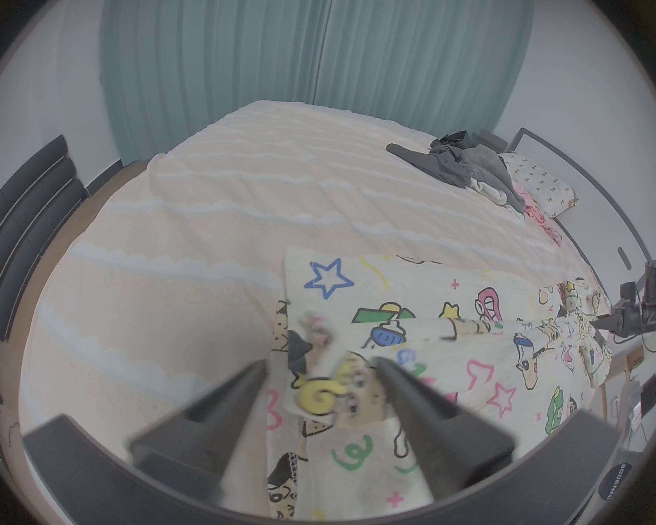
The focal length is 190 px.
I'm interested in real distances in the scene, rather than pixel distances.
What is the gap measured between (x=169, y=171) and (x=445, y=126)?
1933mm

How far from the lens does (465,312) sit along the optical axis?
0.122 meters

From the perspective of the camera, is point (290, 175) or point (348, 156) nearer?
point (290, 175)

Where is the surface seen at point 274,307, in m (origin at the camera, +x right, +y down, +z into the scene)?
(-0.033, 0.028, 0.112)

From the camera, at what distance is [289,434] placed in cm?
6.8

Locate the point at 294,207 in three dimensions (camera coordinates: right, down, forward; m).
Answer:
(-0.034, -0.055, 0.184)

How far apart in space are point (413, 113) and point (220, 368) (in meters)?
1.785

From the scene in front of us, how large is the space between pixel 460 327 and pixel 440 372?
0.121 ft

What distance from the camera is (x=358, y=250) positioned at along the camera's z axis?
0.525 feet

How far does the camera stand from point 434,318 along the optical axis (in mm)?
112

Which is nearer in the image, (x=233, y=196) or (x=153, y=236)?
(x=153, y=236)

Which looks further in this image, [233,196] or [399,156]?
[399,156]

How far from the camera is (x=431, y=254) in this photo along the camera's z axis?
0.176m

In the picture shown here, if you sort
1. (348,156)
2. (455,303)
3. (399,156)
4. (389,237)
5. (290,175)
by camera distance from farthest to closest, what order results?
(399,156)
(348,156)
(290,175)
(389,237)
(455,303)

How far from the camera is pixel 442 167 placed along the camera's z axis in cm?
34.9

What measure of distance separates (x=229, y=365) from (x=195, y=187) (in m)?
0.204

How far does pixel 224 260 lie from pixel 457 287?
18.5 cm

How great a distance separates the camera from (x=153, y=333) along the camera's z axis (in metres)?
0.082

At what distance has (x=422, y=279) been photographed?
12.9 cm

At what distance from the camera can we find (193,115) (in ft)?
3.120

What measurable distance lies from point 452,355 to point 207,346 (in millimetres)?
144

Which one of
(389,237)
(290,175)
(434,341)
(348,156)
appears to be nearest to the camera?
(434,341)

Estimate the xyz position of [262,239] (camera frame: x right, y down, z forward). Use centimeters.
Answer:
(-5.4, -1.9, 14.8)
